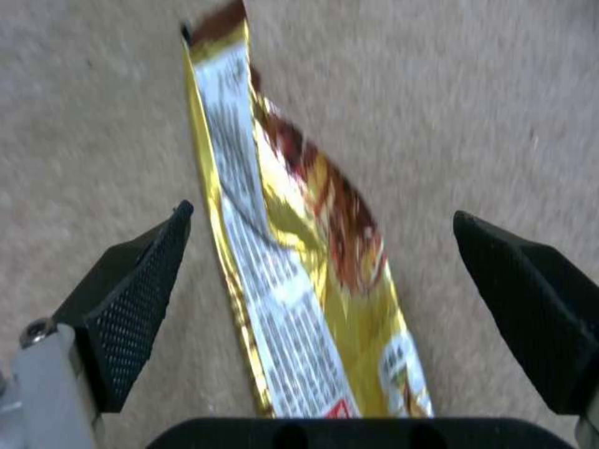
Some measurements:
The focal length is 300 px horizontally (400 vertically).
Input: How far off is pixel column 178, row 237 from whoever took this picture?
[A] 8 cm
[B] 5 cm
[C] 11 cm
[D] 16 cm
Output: C
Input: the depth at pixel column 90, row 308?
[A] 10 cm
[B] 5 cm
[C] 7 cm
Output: C
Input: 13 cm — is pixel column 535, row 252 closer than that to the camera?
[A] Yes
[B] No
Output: A
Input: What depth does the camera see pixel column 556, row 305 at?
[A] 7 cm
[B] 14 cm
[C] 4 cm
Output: A
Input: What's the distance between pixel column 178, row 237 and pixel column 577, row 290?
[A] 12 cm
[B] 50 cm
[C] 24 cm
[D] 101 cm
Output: A
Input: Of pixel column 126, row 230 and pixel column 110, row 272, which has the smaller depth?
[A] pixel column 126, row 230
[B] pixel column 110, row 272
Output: B
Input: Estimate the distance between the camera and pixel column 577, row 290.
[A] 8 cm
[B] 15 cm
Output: A
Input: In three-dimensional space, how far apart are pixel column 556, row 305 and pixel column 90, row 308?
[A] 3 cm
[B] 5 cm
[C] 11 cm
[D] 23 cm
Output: C
